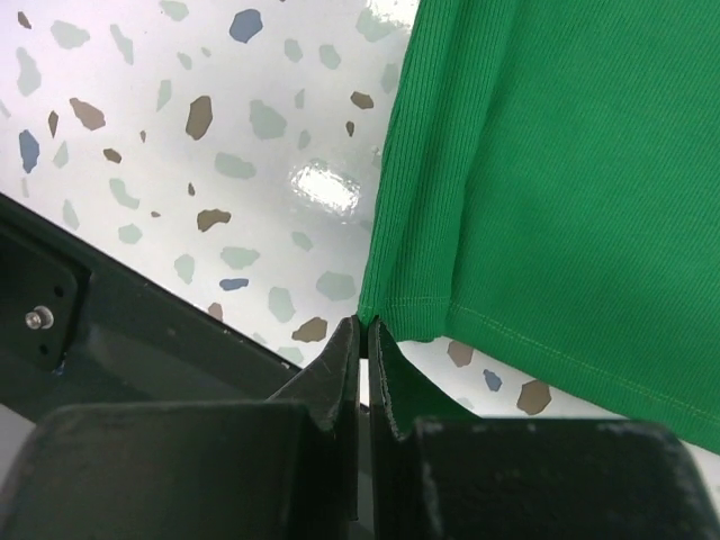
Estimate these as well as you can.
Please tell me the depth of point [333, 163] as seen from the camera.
19.7cm
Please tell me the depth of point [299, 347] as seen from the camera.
22.6cm
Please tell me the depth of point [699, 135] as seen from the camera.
15.8cm
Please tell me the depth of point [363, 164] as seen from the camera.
19.4cm
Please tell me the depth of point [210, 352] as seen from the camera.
23.5cm
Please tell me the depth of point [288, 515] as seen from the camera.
3.4cm
